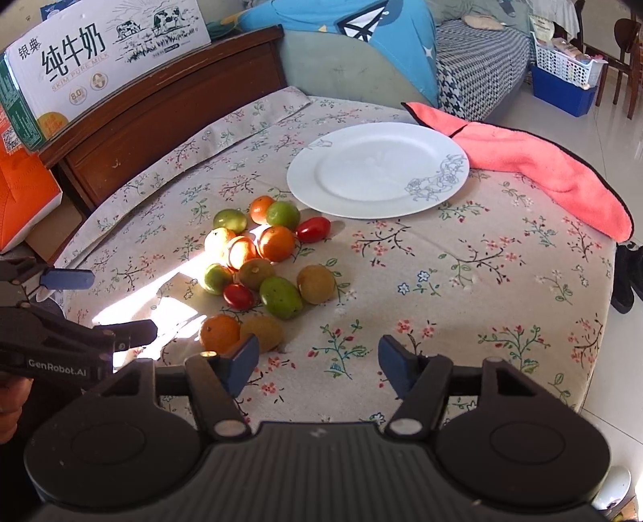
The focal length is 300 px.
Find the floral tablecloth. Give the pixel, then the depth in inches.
(x=462, y=289), 8 inches

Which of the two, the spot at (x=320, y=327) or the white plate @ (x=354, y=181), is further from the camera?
The white plate @ (x=354, y=181) is further.

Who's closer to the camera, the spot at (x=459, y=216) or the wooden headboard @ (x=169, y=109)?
The spot at (x=459, y=216) is closer.

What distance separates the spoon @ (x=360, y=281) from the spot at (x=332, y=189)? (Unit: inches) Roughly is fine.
I can't tell, because I don't see any spoon.

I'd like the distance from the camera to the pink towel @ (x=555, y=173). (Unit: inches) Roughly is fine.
Estimated at 9 inches.

